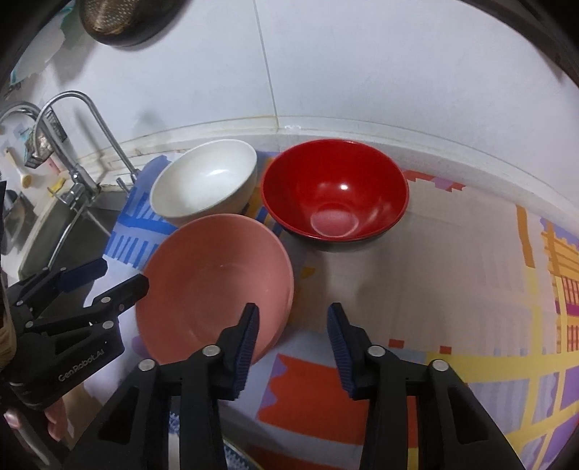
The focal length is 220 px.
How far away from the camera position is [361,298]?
176 millimetres

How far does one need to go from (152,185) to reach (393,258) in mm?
346

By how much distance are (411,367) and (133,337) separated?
242 mm

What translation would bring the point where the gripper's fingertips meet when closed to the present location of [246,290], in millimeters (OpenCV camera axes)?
(-39, -3, 49)

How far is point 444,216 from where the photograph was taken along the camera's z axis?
0.660 ft

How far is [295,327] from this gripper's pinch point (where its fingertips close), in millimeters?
49

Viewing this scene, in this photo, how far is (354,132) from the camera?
23.3 cm

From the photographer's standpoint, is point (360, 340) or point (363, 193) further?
point (363, 193)

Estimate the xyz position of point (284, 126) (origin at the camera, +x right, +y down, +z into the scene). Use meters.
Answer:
(-0.011, -0.156, 0.254)

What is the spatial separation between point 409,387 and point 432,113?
0.257 m

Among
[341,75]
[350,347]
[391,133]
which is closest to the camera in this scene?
[350,347]

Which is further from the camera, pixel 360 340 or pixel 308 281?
pixel 308 281

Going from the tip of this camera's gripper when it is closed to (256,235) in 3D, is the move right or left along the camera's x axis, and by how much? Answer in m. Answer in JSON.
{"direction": "left", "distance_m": 0.028}

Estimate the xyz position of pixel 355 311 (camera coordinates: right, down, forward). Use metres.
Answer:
(0.051, 0.050, 0.171)

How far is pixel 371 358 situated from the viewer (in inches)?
2.75

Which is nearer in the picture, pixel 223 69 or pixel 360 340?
pixel 360 340

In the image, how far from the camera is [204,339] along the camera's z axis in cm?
16.1

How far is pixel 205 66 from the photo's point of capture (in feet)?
0.625

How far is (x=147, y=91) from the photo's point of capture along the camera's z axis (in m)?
0.224

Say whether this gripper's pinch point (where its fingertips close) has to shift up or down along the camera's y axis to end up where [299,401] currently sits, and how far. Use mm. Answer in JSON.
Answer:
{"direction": "down", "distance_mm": 78}

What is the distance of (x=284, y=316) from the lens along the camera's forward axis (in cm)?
12.6

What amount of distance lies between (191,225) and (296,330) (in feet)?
0.400

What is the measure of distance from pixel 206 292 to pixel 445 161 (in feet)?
0.971

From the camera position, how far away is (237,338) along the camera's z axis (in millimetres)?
84

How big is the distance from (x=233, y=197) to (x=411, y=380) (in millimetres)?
184

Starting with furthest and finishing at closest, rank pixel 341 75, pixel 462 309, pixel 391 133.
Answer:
pixel 391 133, pixel 341 75, pixel 462 309

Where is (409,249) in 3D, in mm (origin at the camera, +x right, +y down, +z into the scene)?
(110, 1, 192)
